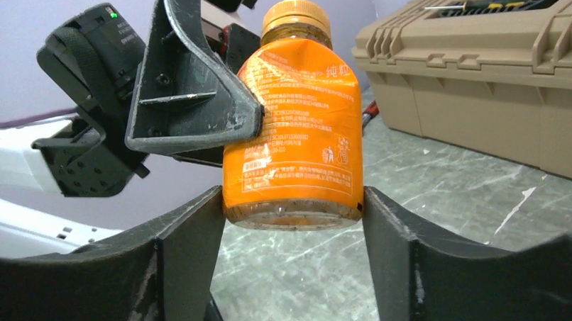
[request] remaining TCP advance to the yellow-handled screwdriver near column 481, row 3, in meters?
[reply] 0.360 meters.
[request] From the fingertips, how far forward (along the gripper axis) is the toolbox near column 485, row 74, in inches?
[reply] 9.5 inches.
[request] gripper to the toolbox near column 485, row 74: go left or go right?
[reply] Right.
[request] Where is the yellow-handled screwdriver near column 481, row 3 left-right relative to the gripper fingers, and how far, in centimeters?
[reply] Right by 25.2 centimeters.
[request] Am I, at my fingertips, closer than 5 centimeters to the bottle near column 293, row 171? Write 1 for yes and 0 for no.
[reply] 1
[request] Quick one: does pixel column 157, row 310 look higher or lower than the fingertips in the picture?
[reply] Lower.
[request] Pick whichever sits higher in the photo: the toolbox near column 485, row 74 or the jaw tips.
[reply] The toolbox near column 485, row 74.
